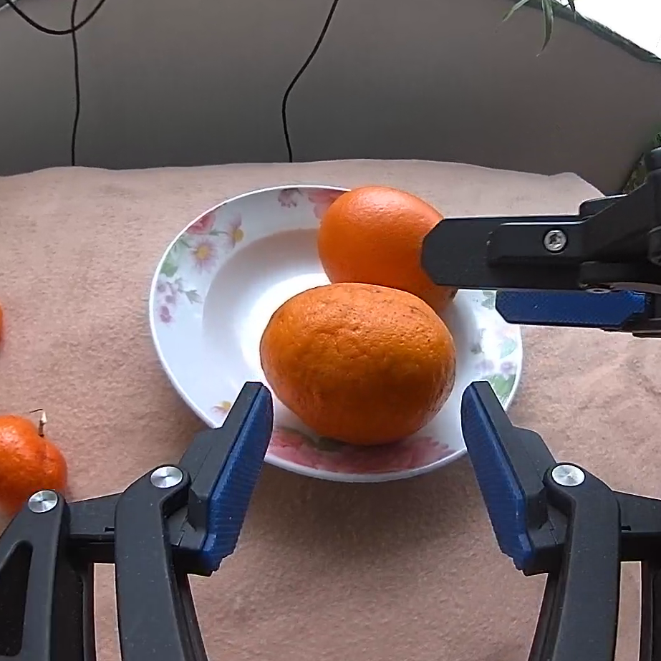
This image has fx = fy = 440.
[request] Imagine someone sliding the floral plate near (246, 256) over to the rough orange near (16, 462). Right or left, in the image?
[reply] left
[request] would the floral plate near (246, 256) travel farther from the camera or closer to it on its way to the pink towel near (362, 604)?
[reply] closer
[request] Seen from the wrist camera, is moving the floral plate near (246, 256) toward the pink towel near (362, 604) a move to the right or to the left?
[reply] right
